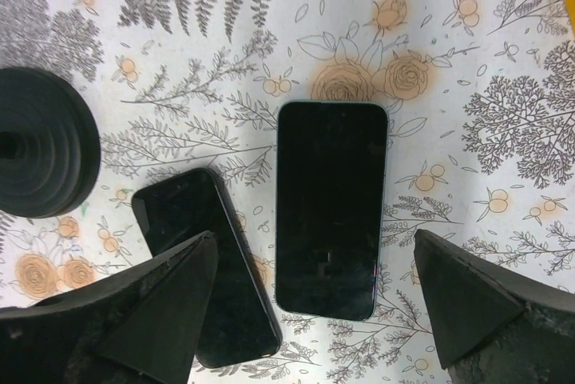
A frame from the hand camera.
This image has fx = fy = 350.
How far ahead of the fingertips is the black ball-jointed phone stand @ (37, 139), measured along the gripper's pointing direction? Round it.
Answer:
About 11 cm.
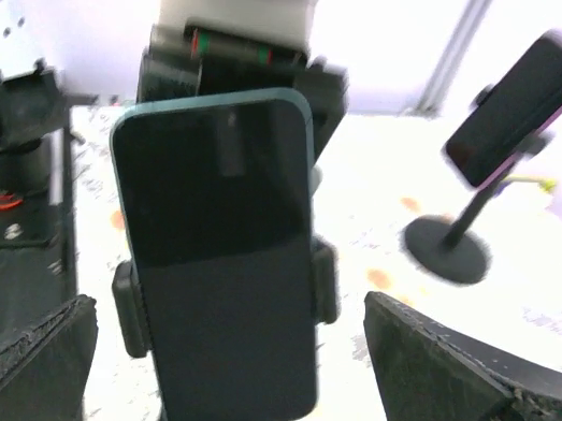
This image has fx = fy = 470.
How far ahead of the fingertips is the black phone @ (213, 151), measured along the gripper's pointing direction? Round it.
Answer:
About 5 cm.
